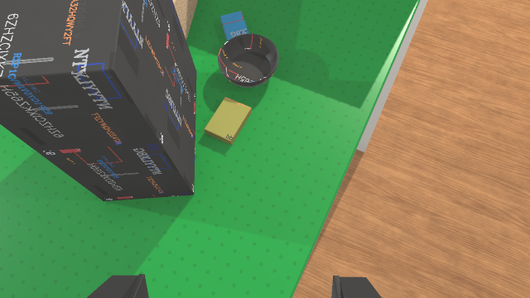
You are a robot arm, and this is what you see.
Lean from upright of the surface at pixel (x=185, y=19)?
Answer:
0 deg
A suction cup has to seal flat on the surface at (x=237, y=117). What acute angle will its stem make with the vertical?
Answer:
0 deg
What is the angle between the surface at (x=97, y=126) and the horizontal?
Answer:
90 deg
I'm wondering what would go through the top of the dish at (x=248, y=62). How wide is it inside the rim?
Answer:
3 inches
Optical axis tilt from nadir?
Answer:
26 deg
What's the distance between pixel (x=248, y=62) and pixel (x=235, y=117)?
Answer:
4 inches
